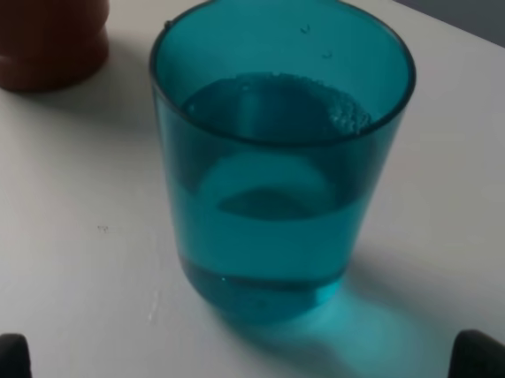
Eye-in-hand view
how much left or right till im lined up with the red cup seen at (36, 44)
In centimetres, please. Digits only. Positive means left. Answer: 9.0
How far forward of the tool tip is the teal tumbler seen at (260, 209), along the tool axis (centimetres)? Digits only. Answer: 3.6
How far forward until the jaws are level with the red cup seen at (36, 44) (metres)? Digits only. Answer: 0.185
